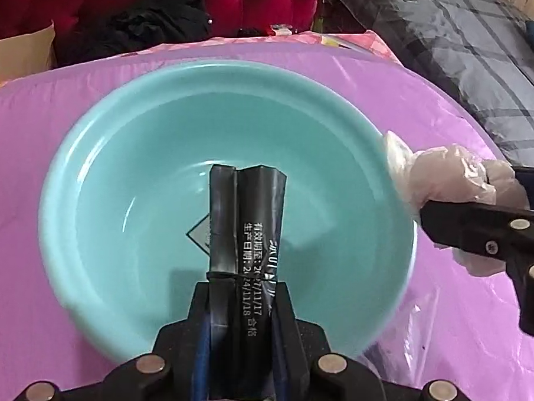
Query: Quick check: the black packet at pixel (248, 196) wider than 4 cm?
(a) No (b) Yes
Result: a
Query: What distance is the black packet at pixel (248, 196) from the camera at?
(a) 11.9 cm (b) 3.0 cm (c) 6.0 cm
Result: a
